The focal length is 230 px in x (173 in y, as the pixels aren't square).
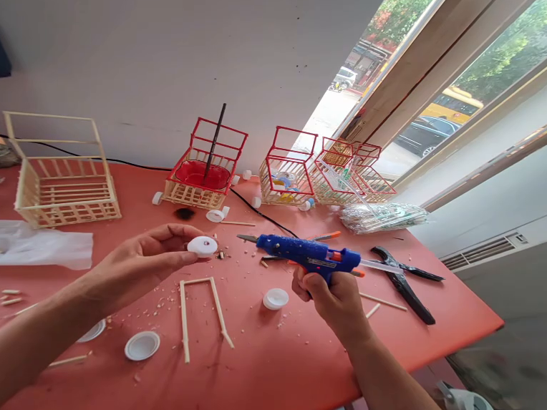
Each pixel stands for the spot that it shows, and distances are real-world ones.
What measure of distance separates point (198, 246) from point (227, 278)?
0.426 feet

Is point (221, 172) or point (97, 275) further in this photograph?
point (221, 172)

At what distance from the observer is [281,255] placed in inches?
8.84

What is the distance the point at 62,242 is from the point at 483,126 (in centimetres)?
132.2

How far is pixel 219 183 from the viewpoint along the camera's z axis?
17.71 inches

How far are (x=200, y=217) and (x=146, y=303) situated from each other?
19.8cm

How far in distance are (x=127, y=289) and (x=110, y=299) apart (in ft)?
0.059

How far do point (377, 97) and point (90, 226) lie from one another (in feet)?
2.131

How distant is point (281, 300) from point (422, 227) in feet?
1.782

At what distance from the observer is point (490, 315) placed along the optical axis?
0.452m

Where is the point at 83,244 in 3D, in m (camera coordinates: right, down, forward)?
(-0.253, 0.071, 0.296)

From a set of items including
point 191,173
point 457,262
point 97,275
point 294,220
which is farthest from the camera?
point 457,262

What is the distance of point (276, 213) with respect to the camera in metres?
0.497

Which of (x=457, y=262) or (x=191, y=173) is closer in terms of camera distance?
(x=191, y=173)

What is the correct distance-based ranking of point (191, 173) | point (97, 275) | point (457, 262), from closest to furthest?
1. point (97, 275)
2. point (191, 173)
3. point (457, 262)

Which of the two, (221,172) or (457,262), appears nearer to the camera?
(221,172)

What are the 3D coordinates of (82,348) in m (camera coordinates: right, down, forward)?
(-0.195, 0.195, 0.220)

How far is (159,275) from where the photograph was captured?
247mm

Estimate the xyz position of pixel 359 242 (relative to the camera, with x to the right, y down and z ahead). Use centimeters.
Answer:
(19.2, 11.1, 50.8)

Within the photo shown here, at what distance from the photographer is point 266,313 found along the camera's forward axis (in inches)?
12.20

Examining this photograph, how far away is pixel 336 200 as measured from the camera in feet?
1.827

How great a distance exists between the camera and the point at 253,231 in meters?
0.431

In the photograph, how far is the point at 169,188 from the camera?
389mm
